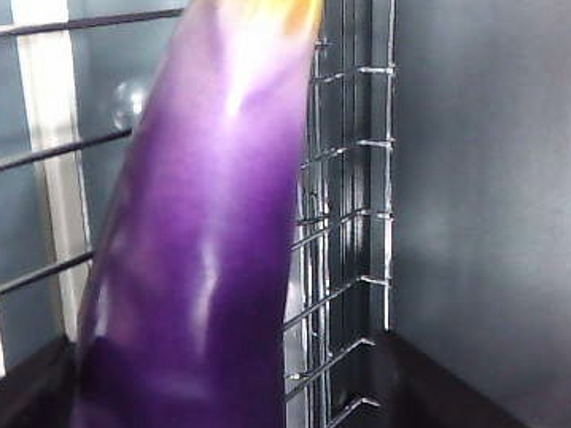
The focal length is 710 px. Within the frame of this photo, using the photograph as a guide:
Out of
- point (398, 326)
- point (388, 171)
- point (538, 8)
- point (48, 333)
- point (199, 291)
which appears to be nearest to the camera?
point (199, 291)

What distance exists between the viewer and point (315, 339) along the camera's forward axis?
0.298 metres

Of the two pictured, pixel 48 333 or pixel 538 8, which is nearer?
pixel 48 333

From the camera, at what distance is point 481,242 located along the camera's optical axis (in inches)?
11.53

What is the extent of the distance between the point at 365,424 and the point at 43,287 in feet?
0.562

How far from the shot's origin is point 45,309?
197 mm

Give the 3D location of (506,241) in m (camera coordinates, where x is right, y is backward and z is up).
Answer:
(0.085, -0.287, -0.010)

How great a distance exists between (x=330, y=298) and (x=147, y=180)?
7.11 inches

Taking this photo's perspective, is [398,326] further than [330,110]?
Yes

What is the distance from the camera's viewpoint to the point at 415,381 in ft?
0.337

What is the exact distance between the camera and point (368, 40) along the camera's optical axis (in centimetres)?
28.2

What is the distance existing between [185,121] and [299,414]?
20.3 centimetres

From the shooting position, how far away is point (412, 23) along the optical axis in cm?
27.5

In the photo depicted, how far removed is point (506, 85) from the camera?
0.267m

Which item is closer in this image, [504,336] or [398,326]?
[504,336]

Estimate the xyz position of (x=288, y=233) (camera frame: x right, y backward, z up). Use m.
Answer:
(0.001, -0.122, -0.003)

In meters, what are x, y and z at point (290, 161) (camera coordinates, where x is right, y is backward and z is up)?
(0.001, -0.121, 0.009)

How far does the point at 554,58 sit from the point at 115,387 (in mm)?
205

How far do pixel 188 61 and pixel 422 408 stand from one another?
0.065 meters

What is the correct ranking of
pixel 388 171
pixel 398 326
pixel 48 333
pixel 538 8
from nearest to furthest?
pixel 48 333
pixel 538 8
pixel 388 171
pixel 398 326

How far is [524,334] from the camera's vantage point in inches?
11.72

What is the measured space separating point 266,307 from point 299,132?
1.19 inches

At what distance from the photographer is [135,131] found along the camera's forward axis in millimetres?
124
